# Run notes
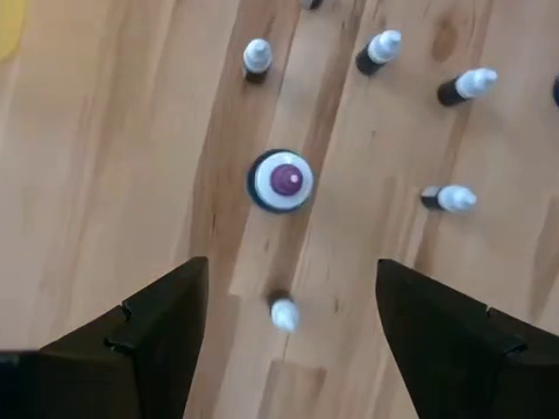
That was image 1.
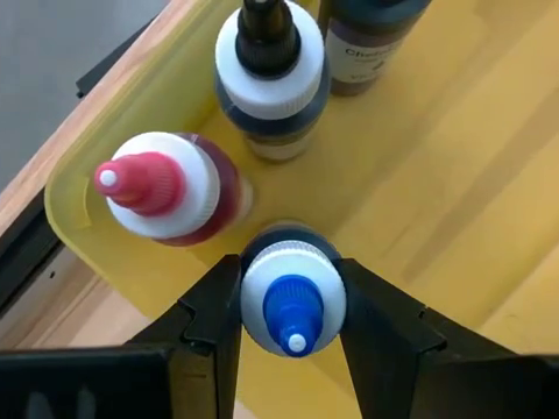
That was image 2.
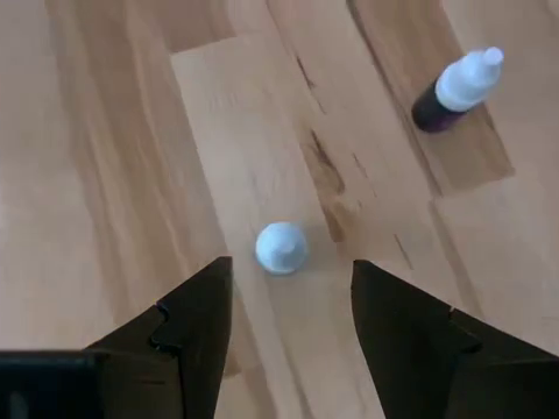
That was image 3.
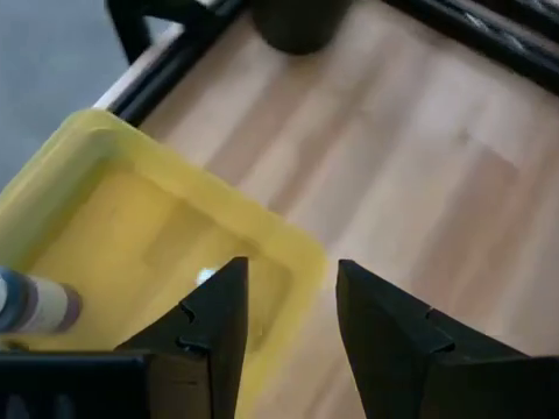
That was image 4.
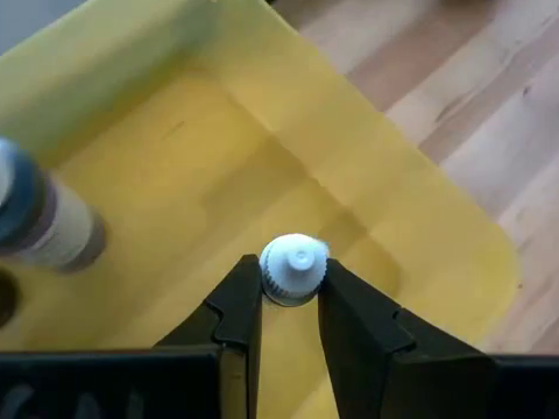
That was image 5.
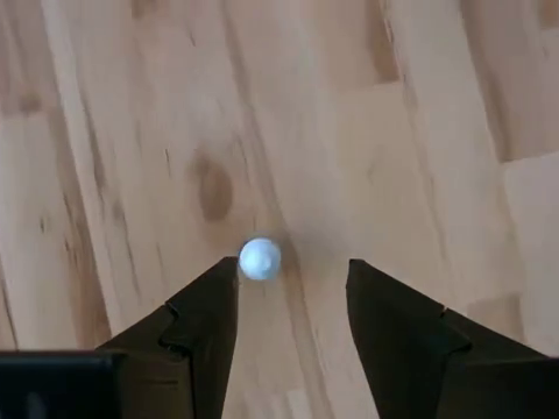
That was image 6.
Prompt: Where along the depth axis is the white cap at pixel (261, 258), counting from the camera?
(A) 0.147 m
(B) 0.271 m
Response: A

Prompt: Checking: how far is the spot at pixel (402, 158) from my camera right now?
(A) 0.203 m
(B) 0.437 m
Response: A

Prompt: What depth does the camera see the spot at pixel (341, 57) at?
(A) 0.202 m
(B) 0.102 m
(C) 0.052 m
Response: A

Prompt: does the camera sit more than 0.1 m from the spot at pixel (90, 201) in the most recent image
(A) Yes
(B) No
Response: A

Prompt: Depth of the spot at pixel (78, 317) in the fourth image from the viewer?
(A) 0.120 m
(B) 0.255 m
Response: B

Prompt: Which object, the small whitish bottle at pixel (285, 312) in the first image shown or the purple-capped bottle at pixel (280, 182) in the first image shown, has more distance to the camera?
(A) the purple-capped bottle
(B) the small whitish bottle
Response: B

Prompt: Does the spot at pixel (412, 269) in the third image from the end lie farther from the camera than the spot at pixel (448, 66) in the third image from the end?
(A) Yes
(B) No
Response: B

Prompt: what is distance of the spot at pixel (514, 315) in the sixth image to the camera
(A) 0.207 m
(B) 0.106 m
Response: A

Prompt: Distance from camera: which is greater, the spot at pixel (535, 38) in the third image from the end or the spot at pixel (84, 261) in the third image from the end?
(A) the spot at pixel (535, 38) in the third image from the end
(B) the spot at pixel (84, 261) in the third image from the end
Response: A

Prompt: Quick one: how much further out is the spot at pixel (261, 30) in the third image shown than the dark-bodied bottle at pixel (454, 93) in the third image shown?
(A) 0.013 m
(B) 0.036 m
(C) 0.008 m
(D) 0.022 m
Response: B

